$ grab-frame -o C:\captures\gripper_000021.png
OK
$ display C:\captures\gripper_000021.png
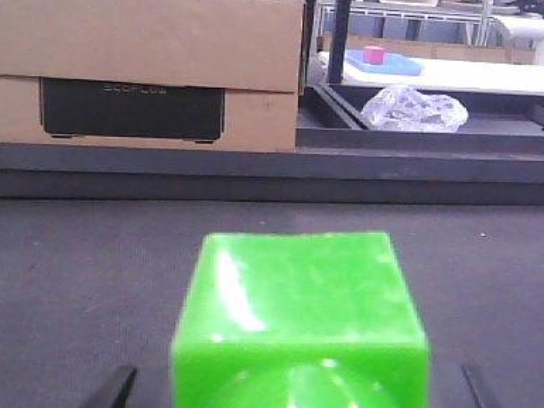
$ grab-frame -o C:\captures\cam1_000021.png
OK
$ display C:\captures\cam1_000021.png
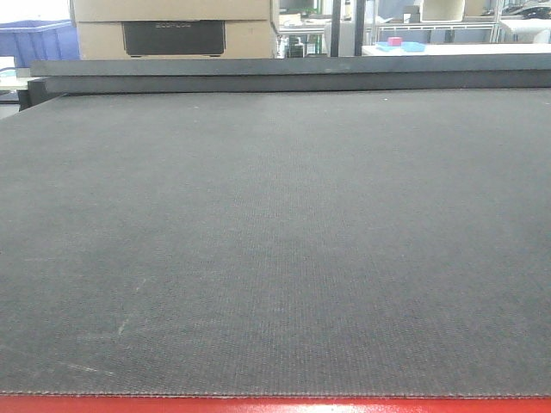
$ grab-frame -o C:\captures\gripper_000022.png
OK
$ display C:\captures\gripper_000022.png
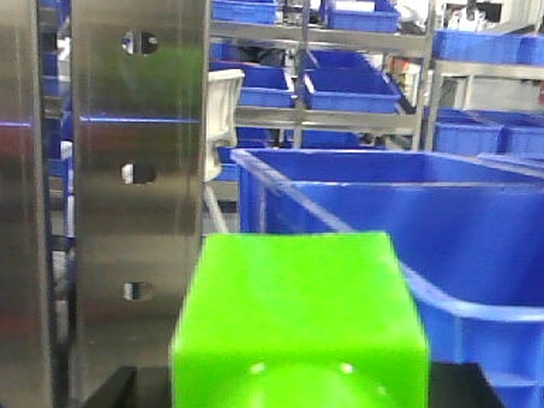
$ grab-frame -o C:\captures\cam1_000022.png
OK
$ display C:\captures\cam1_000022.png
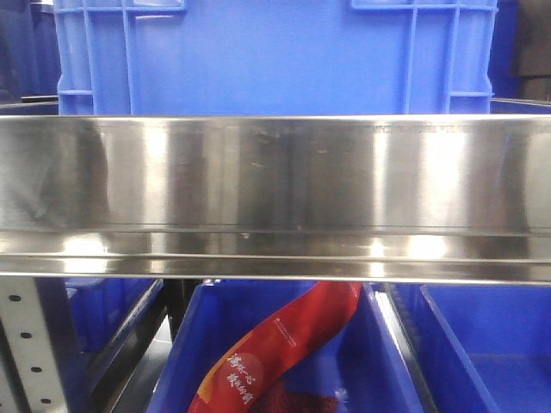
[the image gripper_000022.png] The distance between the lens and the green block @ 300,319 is 95 mm.
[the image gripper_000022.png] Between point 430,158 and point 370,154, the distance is 85 mm.
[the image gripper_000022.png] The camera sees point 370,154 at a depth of 1018 mm.
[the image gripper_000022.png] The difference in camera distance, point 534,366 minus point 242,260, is 148 mm.
